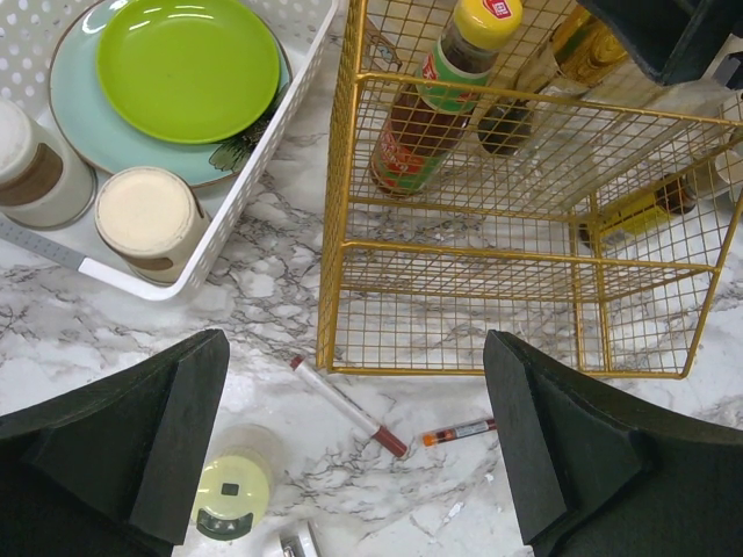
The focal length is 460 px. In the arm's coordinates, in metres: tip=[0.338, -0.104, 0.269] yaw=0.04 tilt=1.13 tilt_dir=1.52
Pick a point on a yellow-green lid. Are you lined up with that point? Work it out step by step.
Yellow-green lid: at (485, 23)
Where the gripper would land if lowered vertically: (311, 375)
Error right in the image ≈ 0.065 m
Error up in the image ≈ 0.157 m
Image right, in the arm's axes = (cos(yaw), sin(yaw)) = (cos(0.04), sin(0.04)) = (0.999, 0.040)
Image up, in the arm's axes = (-sin(yaw), cos(yaw)) = (-0.040, 0.999)
Move = error right · image right + error up · image up = 0.065 · (0.999, 0.040) + 0.157 · (-0.040, 0.999) = (0.059, 0.159) m
New position = tip + move = (0.338, -0.104) + (0.059, 0.159) = (0.397, 0.055) m
Distance to move = √(0.059² + 0.159²) = 0.170 m
Lined up (within 0.02 m)? 0.170 ≥ 0.02, so no
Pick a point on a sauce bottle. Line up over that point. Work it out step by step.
Sauce bottle: at (430, 115)
Where the gripper would land if lowered vertically: (311, 375)
Error right in the image ≈ 0.059 m
Error up in the image ≈ 0.152 m
Image right, in the arm's axes = (cos(yaw), sin(yaw)) = (cos(0.04), sin(0.04)) = (0.999, 0.040)
Image up, in the arm's axes = (-sin(yaw), cos(yaw)) = (-0.040, 0.999)
Move = error right · image right + error up · image up = 0.059 · (0.999, 0.040) + 0.152 · (-0.040, 0.999) = (0.053, 0.154) m
New position = tip + move = (0.338, -0.104) + (0.053, 0.154) = (0.391, 0.050) m
Distance to move = √(0.053² + 0.154²) = 0.163 m
Lined up before moving (within 0.02 m)? 0.163 ≥ 0.02, so no
